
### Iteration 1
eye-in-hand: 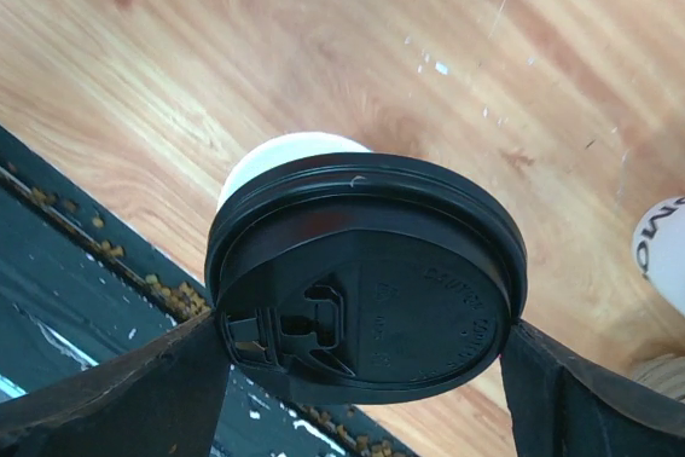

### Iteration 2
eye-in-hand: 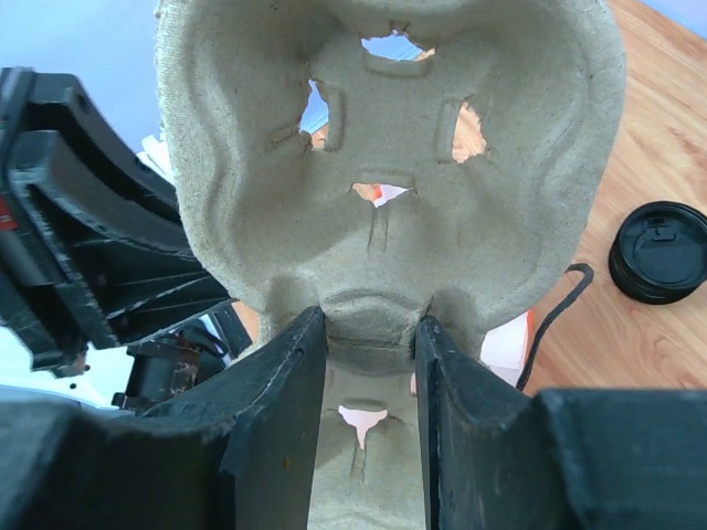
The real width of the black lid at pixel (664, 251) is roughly 107mm.
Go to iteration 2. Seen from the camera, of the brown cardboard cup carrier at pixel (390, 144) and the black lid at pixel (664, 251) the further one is the black lid.
